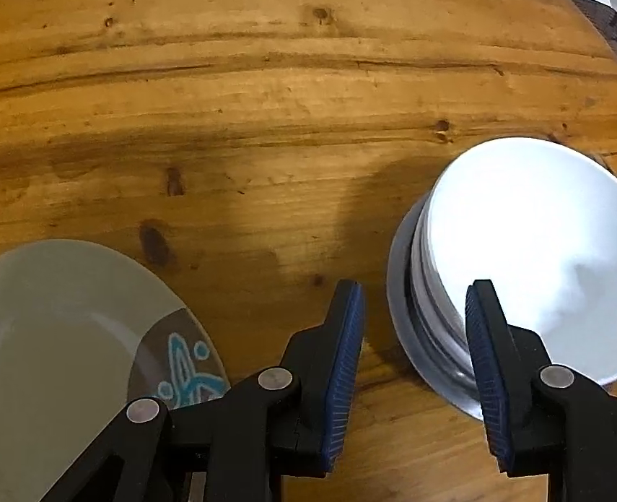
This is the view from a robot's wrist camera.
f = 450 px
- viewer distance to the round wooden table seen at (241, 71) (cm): 27.9
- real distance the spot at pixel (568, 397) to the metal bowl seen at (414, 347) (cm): 10.1
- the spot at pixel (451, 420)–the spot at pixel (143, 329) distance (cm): 14.3
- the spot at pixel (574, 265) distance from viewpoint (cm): 16.5
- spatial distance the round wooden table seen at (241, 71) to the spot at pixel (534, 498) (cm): 30.6
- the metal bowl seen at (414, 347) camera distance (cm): 16.9
